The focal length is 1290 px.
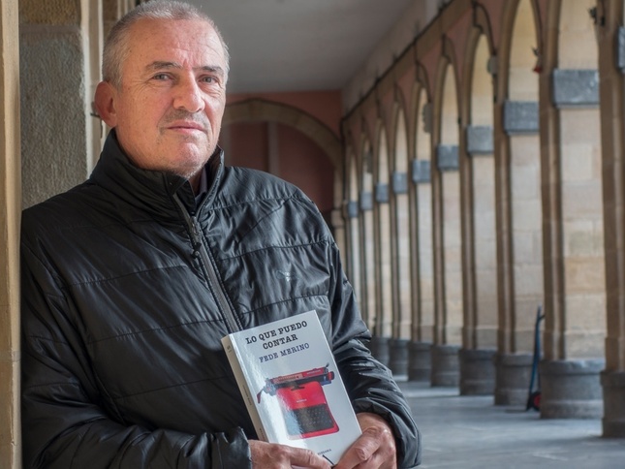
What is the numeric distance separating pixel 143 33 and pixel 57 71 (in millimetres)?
1641

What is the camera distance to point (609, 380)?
1119 centimetres

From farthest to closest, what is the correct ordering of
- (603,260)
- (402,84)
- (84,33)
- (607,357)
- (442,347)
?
(402,84) > (442,347) > (603,260) > (607,357) > (84,33)

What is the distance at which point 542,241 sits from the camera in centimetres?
1437

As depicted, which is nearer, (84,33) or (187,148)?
(187,148)

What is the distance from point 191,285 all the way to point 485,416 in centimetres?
1206

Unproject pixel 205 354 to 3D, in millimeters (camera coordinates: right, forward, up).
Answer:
(-199, 2415, -223)

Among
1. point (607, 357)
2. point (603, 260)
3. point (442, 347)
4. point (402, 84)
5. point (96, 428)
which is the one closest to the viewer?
point (96, 428)

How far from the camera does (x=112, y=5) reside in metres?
6.41

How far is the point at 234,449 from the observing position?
2.30 metres

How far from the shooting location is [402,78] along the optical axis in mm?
24585

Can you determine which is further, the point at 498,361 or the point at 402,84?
the point at 402,84

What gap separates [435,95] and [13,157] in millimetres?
19065

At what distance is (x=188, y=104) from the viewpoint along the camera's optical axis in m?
2.50

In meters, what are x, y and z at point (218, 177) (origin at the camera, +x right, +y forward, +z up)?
(-0.19, 2.59, 0.11)

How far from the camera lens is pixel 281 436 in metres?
2.38

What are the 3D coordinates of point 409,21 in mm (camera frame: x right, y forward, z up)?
(1785, 23818, 3919)

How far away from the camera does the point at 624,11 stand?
11.2 m

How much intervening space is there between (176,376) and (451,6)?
1789 cm

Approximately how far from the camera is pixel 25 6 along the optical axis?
420 cm

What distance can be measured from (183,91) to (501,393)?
45.0ft

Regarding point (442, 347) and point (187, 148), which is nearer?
point (187, 148)

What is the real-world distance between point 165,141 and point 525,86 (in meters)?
13.6
